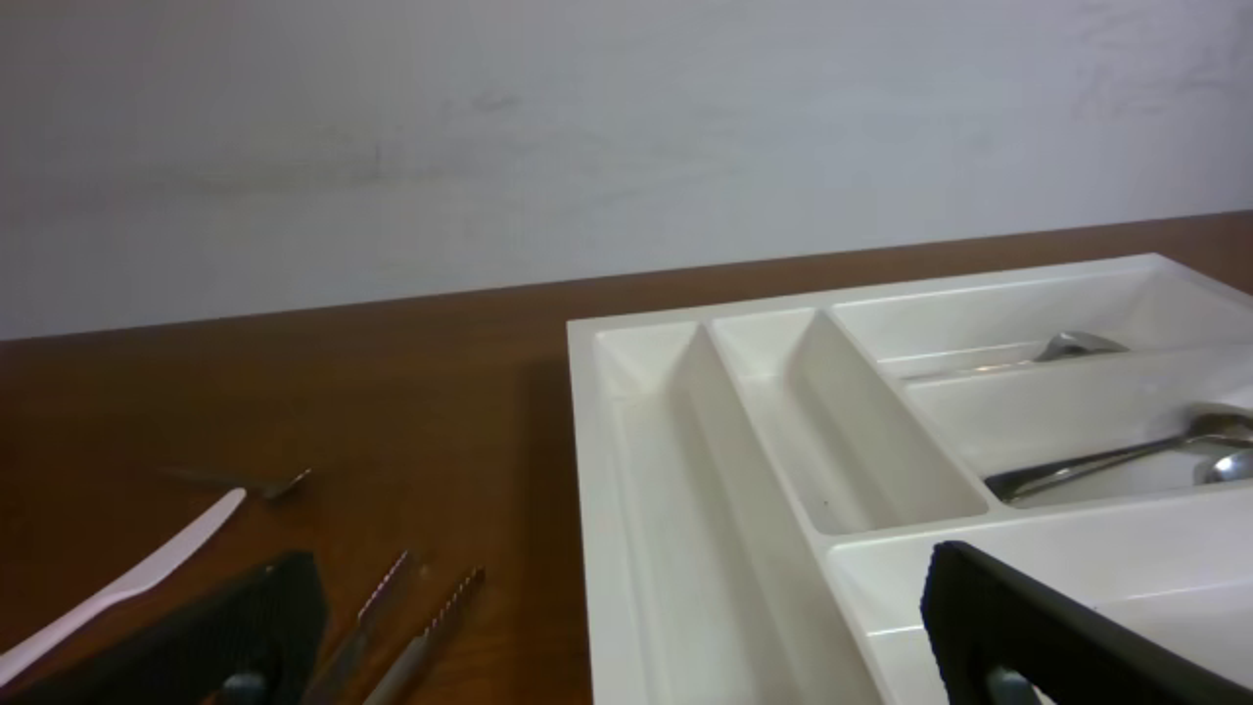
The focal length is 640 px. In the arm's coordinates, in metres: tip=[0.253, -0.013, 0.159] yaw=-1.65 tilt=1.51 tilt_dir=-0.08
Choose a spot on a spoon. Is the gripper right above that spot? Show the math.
Spoon: at (1220, 427)
Spot straight below the gripper: below the picture
Offset right in the picture ≈ 0.327 m
Offset up in the picture ≈ 0.225 m
Picture right, in the arm's axes = (cos(yaw), sin(yaw)) = (cos(-1.65), sin(-1.65)) = (-0.079, -0.997)
Picture up, in the arm's axes = (-sin(yaw), cos(yaw)) = (0.997, -0.079)
Move = offset right · picture right + offset up · picture up = 0.327 · (-0.079, -0.997) + 0.225 · (0.997, -0.079) = (0.198, -0.344) m
New position = tip + move = (0.253, -0.013) + (0.198, -0.344) = (0.451, -0.357) m
Length of the move = √(0.198² + (-0.344)²) = 0.397 m
Lined up (within 0.02 m)? 0.397 ≥ 0.02, so no
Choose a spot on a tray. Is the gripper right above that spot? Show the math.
Tray: at (793, 433)
Spot straight below the gripper: below the picture
Offset right in the picture ≈ 0.092 m
Offset up in the picture ≈ 0.254 m
Picture right, in the arm's axes = (cos(yaw), sin(yaw)) = (cos(-1.65), sin(-1.65)) = (-0.079, -0.997)
Picture up, in the arm's axes = (-sin(yaw), cos(yaw)) = (0.997, -0.079)
Move = offset right · picture right + offset up · picture up = 0.092 · (-0.079, -0.997) + 0.254 · (0.997, -0.079) = (0.246, -0.112) m
New position = tip + move = (0.253, -0.013) + (0.246, -0.112) = (0.499, -0.125) m
Length of the move = √(0.246² + (-0.112)²) = 0.270 m
Lined up (within 0.02 m)? 0.270 ≥ 0.02, so no
